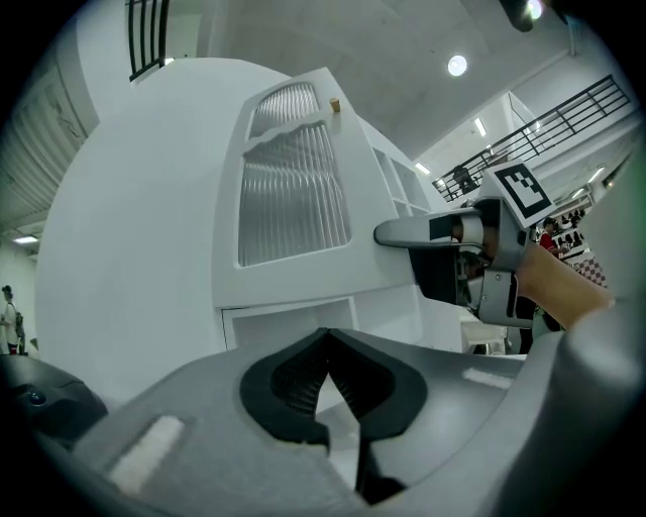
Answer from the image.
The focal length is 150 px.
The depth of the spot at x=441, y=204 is 164 cm.
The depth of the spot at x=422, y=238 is 12 cm.
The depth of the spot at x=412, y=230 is 13 cm.
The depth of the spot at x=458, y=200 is 295 cm.
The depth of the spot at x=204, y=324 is 25 cm.
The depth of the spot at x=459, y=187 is 298 cm.
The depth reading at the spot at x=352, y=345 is 8 cm.
